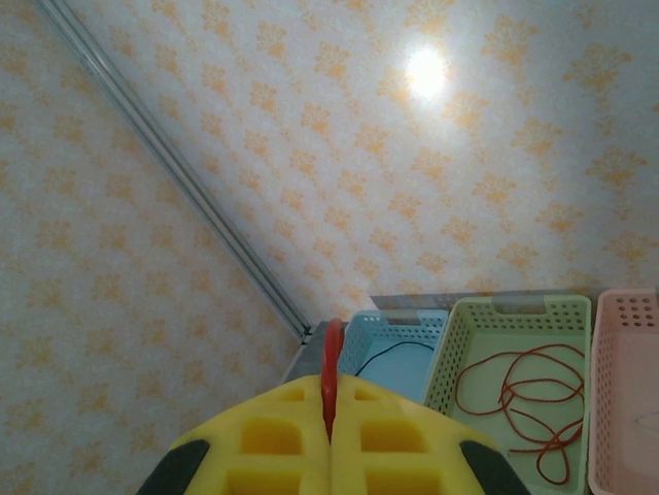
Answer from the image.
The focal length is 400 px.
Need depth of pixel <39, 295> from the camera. The camera is 25.0 in from pixel <39, 295>.
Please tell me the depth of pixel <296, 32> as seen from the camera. The camera is 21.2 in from pixel <296, 32>.
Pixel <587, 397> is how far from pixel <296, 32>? 23.3 in or so.
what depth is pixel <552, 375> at That's 23.8 in.
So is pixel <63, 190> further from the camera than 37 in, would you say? No.
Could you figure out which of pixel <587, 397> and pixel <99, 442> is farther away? Pixel <99, 442> is deeper.
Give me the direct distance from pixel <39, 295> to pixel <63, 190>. roughly 7.0 in
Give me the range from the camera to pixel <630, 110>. Roughly 16.8 in from the viewpoint.
